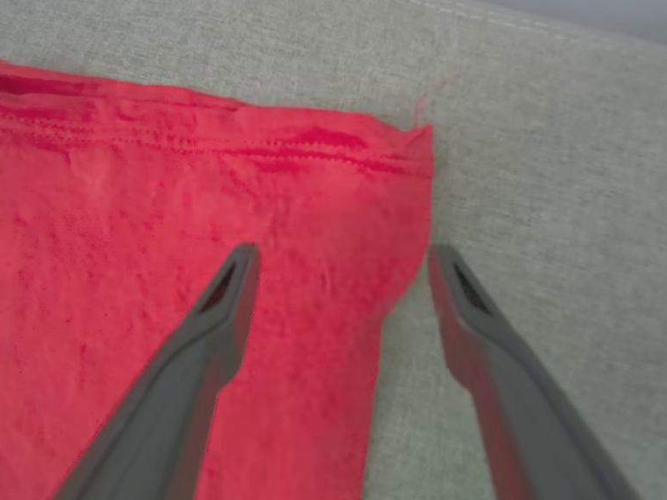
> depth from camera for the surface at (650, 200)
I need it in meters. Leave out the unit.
0.163
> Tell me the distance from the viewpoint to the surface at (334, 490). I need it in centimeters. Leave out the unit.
14.2
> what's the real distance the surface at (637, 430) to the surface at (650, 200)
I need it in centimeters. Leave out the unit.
8.7
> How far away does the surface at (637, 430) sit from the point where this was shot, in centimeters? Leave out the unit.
14.4
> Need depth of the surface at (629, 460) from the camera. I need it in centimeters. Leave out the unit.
14.3
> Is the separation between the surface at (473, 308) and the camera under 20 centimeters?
yes
